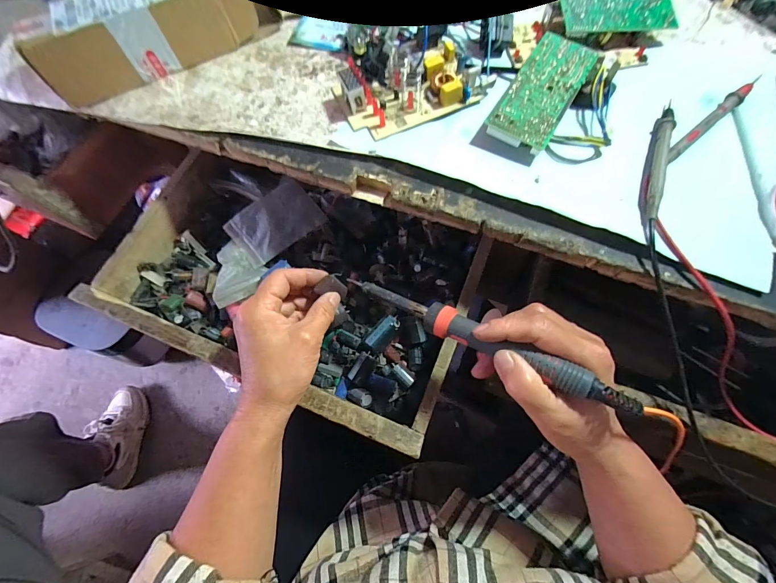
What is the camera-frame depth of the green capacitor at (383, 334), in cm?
37.5
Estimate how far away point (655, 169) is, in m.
0.274
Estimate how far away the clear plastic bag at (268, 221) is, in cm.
41.0
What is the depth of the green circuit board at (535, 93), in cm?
31.3
